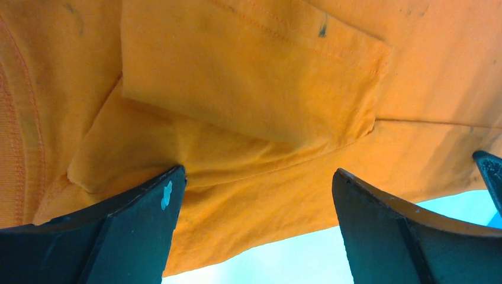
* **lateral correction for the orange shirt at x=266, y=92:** Right by 0.006 m.
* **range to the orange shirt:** 0.148 m.
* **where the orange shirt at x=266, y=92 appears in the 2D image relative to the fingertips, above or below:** Above.
